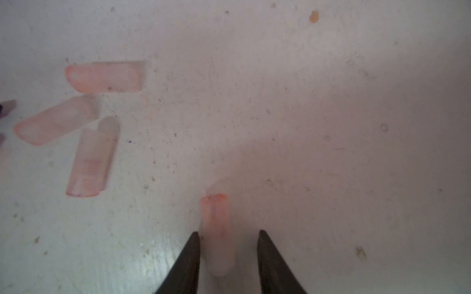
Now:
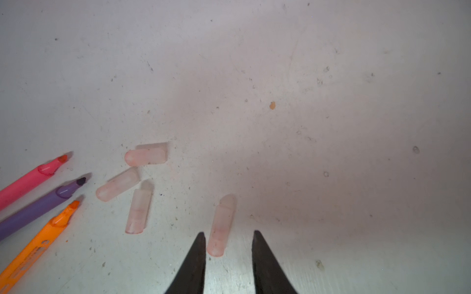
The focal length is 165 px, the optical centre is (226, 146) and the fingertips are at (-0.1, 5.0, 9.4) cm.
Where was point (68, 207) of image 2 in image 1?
out of view
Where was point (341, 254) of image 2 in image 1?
[393, 240]
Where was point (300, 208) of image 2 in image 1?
[341, 173]
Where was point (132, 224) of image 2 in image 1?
[79, 182]
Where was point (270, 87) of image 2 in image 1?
out of view
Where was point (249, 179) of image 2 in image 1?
[268, 128]
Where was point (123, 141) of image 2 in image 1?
[69, 54]
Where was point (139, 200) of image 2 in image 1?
[91, 146]
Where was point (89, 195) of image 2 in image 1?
[13, 135]
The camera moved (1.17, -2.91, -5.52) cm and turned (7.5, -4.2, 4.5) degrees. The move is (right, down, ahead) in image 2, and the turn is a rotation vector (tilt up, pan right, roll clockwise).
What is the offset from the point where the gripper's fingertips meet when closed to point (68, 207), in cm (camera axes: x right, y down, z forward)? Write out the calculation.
Same point in image 1: out of view, so can't triangulate
Depth by eye ~ 16.0 cm
Right of the camera ~ -15.3 cm
Down from the camera ~ 5.6 cm
Offset = (right, down, depth) - fingertips = (-15.3, 5.6, 16.0) - (-0.1, 5.0, 9.4) = (-15.2, 0.6, 6.6) cm
Between the fingers? no
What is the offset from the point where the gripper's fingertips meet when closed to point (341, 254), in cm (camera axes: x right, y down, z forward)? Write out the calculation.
Same point in image 1: (393, 240)
Lens distortion: small
Without the rotation = (393, 240) rotated by (-7.5, 4.2, -4.5) degrees = (446, 265)
Parallax in x = 446 - 341 = 105 px
Pixels from centre = 446 - 226 = 220 px
Depth = (focal length * move right - pixels from centre * move ahead) / parallax = (165 * 1.17 - 220 * (-5.52)) / 105 = (193.05 - (-1214.4)) / 105 = 1407.45 / 105 = 13.4 cm
Right of the camera ~ 9.5 cm
Down from the camera ~ 8.3 cm
Offset = (right, down, depth) - fingertips = (9.5, 8.3, 13.4) - (-0.1, 5.0, 9.4) = (9.6, 3.3, 4.0) cm
Between the fingers? no
